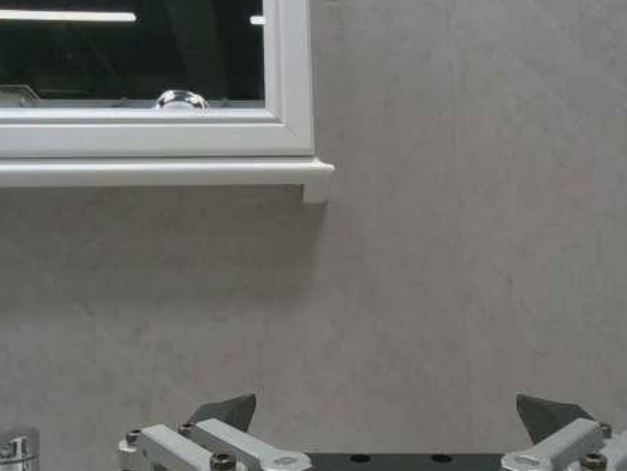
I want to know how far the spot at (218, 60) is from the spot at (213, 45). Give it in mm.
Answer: 17
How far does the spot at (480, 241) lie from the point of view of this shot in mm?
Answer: 682
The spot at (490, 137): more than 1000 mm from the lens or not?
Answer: no
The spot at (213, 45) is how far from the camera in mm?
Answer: 627
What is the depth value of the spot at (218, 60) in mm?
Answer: 624
